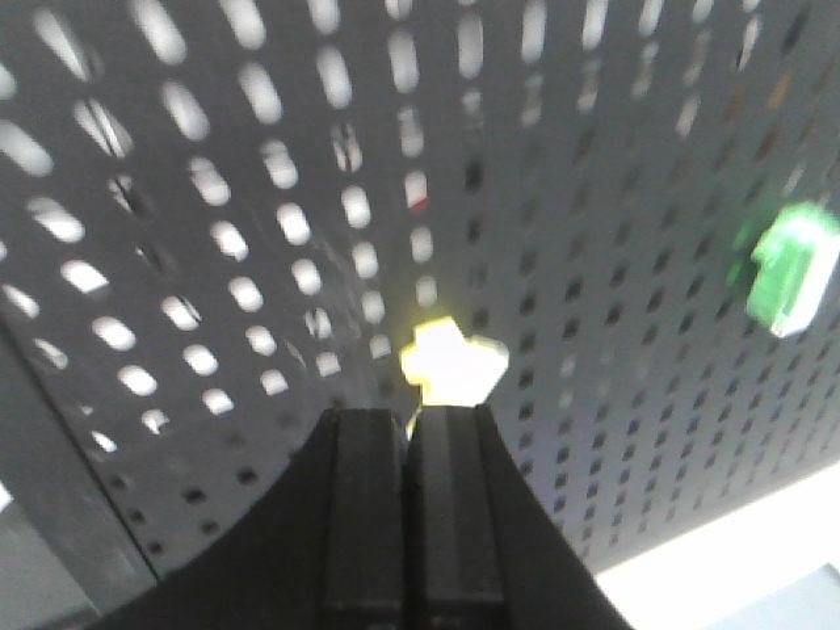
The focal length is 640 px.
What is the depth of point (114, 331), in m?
0.160
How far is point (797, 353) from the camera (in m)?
0.272
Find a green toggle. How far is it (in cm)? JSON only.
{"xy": [793, 271], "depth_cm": 21.0}
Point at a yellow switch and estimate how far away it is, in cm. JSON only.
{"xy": [450, 361], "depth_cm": 19.1}
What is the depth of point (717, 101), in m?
0.186
